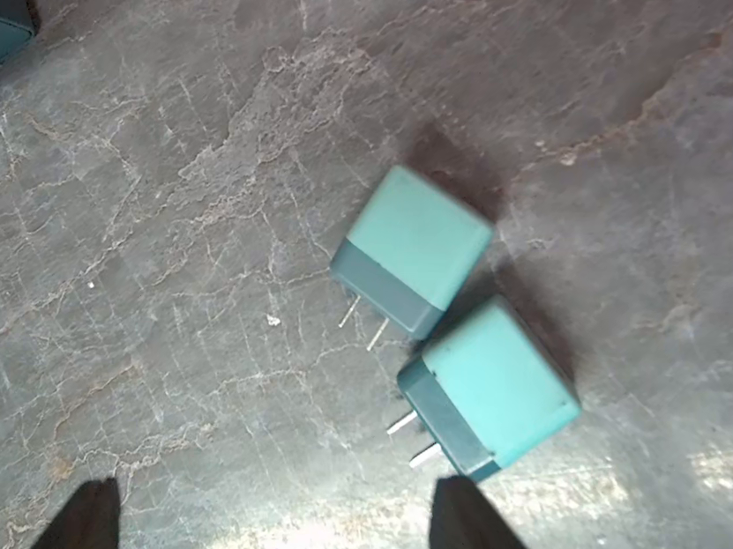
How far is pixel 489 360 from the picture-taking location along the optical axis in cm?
21.0

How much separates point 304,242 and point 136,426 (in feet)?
0.39

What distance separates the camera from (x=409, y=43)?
0.23 meters

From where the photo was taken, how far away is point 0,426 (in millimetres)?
296

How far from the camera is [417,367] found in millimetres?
218

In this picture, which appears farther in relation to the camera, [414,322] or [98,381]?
[98,381]

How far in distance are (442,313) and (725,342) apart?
0.09m

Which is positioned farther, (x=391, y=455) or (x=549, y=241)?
(x=391, y=455)

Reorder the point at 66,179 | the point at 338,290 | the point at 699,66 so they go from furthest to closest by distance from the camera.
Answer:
the point at 66,179, the point at 338,290, the point at 699,66

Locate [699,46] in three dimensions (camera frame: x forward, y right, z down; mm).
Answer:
(209, 107, -72)

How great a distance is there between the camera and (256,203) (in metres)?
0.25

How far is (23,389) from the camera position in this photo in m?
0.29

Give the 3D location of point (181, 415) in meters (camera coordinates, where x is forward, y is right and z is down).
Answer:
(0.270, -0.085, 0.058)

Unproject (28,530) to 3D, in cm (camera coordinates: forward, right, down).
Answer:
(29.8, -17.3, 12.1)

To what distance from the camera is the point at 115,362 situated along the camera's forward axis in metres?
0.28

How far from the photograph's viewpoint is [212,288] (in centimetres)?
25.9

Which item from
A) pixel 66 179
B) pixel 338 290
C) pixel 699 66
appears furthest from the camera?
pixel 66 179

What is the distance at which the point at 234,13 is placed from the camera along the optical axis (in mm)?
242

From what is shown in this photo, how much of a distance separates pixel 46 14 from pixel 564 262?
26.0 centimetres

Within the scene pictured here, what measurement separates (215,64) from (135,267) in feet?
0.31

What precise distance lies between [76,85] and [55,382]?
0.14 m

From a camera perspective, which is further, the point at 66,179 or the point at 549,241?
the point at 66,179

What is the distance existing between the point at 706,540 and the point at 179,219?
21.9cm
